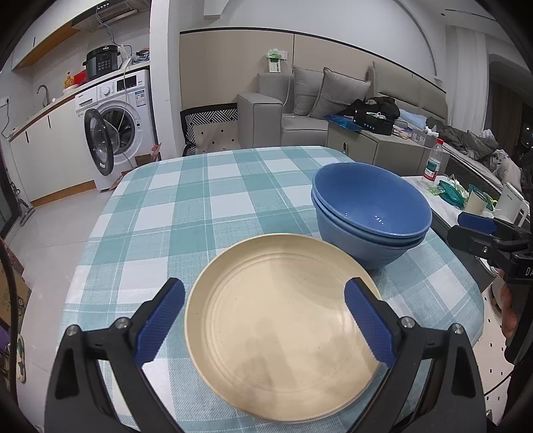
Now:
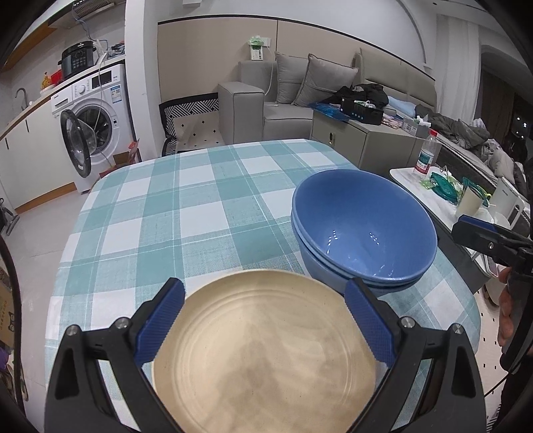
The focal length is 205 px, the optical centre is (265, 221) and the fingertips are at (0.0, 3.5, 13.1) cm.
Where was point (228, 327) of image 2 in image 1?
[256, 283]
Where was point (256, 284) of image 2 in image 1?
[281, 247]
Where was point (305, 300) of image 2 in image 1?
[323, 263]
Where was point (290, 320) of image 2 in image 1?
[310, 279]
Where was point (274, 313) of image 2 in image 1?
[296, 273]
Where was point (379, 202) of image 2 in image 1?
[386, 190]
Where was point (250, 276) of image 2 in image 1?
[276, 239]
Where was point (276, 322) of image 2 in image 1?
[298, 281]
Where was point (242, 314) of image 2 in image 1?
[270, 272]
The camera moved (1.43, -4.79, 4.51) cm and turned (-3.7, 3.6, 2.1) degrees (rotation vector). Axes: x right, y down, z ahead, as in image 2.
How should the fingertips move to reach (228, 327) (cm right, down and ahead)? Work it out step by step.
In image 1: (256, 283)
Lens distortion: too large to triangulate
Estimated depth ~ 17.9 cm
Right of the camera ~ -3.6 cm
Down from the camera ~ 10.4 cm
From the fingertips = (right, down, depth) - fingertips = (-3.6, 10.4, 17.9) - (0.0, 3.5, 13.1) = (-3.6, 6.9, 4.8) cm
Between the fingers? no
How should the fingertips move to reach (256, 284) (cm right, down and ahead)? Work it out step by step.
In image 1: (281, 247)
Lens distortion: small
With the camera's turn undone = (281, 247) rotated by (3.7, -3.6, -2.1) degrees = (269, 233)
Disparity in y = 233 - 284 = -51 px
Pixels from centre = 233 - 221 = 12 px
Depth = (focal length * move down - pixels from centre * move ahead) / disparity = (205 * (-4.79) - 12 * 4.51) / (-51) = (-981.95 - 54.12) / (-51) = -1036.07 / (-51) = 20.3 cm
Right of the camera ~ -0.9 cm
Down from the camera ~ 6.5 cm
From the fingertips = (right, down, depth) - fingertips = (-0.9, 6.5, 20.3) - (0.0, 3.5, 13.1) = (-0.9, 3.0, 7.2) cm
Between the fingers? no
